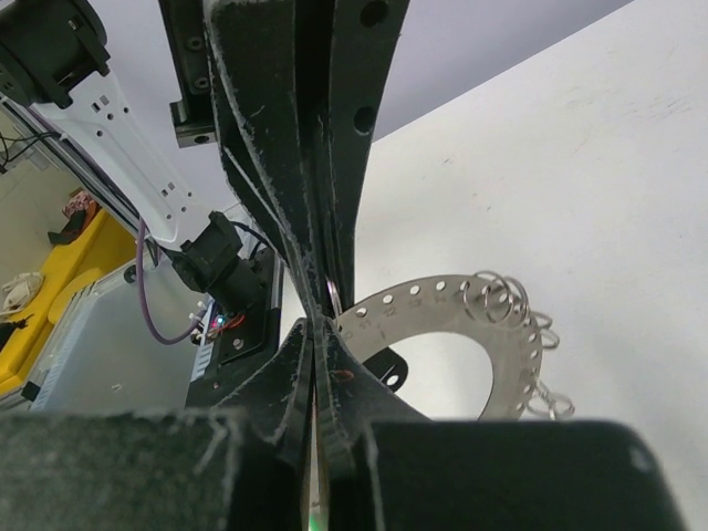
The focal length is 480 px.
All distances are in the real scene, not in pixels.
[request] I want to know how far the spot at (x=560, y=178) is from the spot at (x=683, y=122). Reply in plain English.
[reply] Straight-line distance, the spot at (x=560, y=178) to the spot at (x=683, y=122): 11.8 cm.
[request] Which has more distance from the camera: the spot at (x=613, y=45) or the spot at (x=358, y=51)? Reply in plain English.
[reply] Of the pair the spot at (x=358, y=51) and the spot at (x=613, y=45), the one farther out is the spot at (x=613, y=45).
[request] Can you tell me whether the spot at (x=282, y=120) or the spot at (x=560, y=178) is closer to the camera? Reply in plain English.
[reply] Comparing how far the spot at (x=282, y=120) and the spot at (x=560, y=178) are from the camera, the nearer is the spot at (x=282, y=120).
[request] The spot at (x=593, y=85) — depth? Reply in plain English.
[reply] In this image, the depth of the spot at (x=593, y=85) is roughly 59.8 cm.
